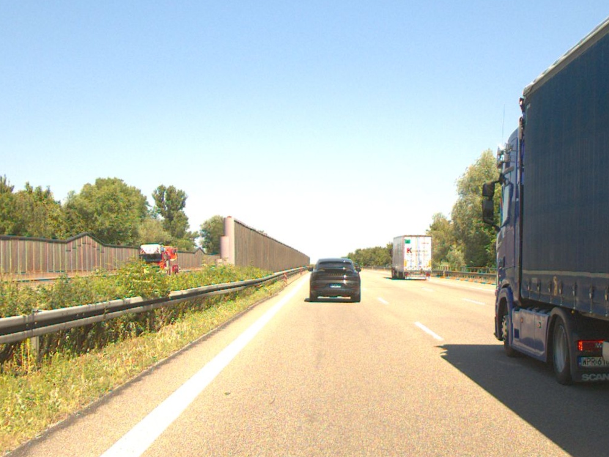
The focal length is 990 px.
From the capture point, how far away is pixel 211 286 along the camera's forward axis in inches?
1117

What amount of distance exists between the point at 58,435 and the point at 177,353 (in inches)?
307

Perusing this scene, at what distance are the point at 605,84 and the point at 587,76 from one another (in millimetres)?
820

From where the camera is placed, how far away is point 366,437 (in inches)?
339

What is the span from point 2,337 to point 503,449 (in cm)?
620

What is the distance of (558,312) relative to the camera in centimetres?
1337

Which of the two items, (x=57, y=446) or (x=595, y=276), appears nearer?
(x=57, y=446)

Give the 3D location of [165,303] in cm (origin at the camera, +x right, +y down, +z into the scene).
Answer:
(-302, 154, 2157)

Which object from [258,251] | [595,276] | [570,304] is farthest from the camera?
[258,251]

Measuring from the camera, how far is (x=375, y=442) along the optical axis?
8.37 metres

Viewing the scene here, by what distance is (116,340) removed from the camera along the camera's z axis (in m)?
17.7

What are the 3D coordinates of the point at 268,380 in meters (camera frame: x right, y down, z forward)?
(-0.46, 1.87, 12.80)

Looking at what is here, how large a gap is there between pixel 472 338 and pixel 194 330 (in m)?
5.73

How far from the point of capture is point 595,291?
11123 mm

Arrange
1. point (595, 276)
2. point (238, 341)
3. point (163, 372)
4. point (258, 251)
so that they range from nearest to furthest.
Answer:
1. point (595, 276)
2. point (163, 372)
3. point (238, 341)
4. point (258, 251)

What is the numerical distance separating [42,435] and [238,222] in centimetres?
4238

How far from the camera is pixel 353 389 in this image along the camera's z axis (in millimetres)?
11904

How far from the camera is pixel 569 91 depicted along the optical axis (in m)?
12.5

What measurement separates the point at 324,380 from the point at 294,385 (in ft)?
2.03

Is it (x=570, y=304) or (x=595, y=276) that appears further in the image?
(x=570, y=304)

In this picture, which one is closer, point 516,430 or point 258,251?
point 516,430

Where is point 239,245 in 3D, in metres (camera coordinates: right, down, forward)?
(-3.38, 0.84, 51.85)

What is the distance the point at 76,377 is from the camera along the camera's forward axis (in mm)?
12472
